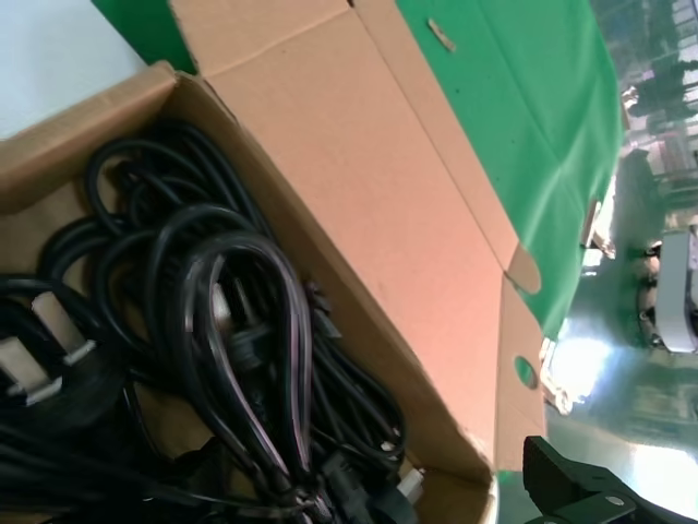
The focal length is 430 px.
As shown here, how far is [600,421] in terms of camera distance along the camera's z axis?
8.550 ft

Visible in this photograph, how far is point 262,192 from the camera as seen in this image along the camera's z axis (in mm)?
161

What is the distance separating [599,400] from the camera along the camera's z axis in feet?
8.610

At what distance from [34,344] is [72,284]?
0.024 metres

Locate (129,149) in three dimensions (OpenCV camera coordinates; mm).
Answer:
(-77, -40, 146)

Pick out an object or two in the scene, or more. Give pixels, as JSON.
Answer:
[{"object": "cord box", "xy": [130, 119]}, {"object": "cords", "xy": [219, 326]}]

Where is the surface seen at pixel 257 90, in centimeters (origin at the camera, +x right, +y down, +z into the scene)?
(-3.6, -6.7, 16.2)

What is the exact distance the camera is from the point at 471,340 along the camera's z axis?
24.3cm

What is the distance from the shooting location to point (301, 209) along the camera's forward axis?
0.162 m

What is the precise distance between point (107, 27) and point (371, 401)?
19.3 cm

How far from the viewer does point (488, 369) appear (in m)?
0.249

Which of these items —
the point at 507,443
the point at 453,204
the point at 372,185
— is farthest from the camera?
the point at 453,204

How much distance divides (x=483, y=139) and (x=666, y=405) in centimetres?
389.3

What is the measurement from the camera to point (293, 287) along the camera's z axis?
139mm

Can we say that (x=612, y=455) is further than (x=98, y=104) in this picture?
Yes

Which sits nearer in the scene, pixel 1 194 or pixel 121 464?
pixel 1 194

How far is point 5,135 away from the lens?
0.483ft
